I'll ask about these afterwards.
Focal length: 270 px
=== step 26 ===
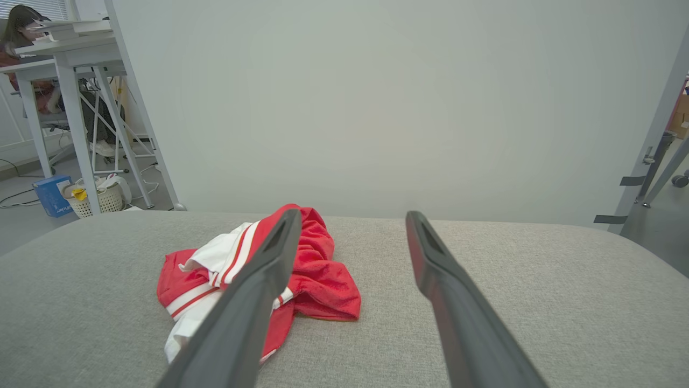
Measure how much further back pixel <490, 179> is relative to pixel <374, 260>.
213mm

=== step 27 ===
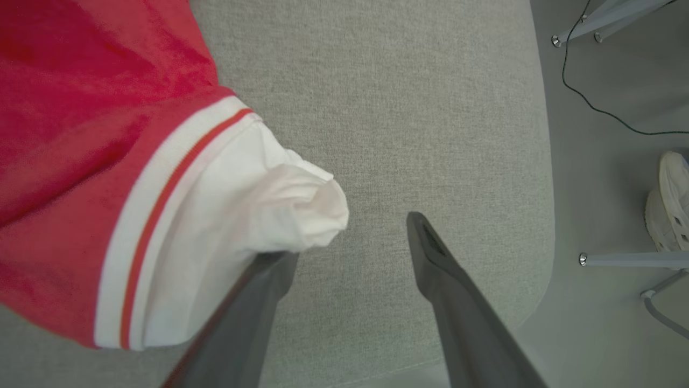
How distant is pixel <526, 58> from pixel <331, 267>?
228mm

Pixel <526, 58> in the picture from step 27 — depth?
212mm

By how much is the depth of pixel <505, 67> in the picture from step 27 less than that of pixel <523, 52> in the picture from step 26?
242mm

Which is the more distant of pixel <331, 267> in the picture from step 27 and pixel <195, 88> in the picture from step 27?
Pixel <331, 267> in the picture from step 27

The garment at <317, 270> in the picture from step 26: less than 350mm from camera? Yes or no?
Yes

